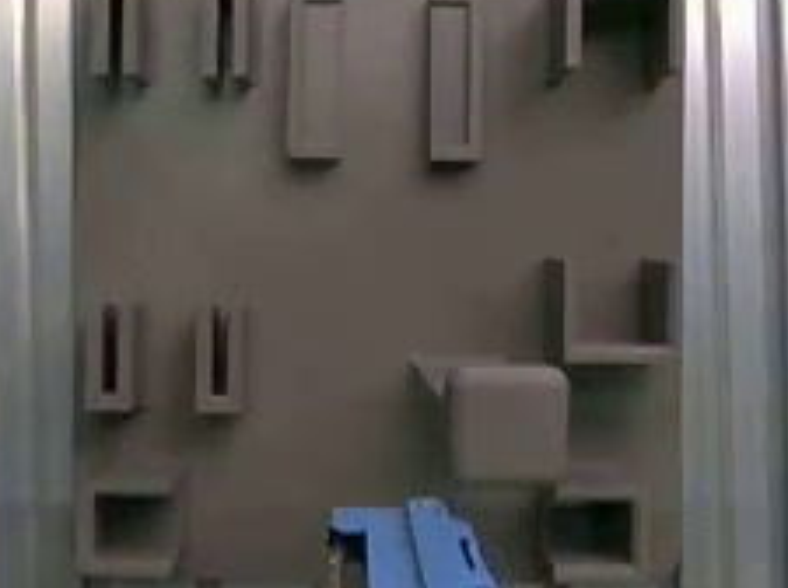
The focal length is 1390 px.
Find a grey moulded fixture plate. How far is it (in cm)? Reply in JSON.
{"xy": [383, 176], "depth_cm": 47.0}
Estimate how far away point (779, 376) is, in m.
0.48
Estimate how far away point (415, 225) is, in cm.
47.0
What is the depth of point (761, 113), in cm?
48.3
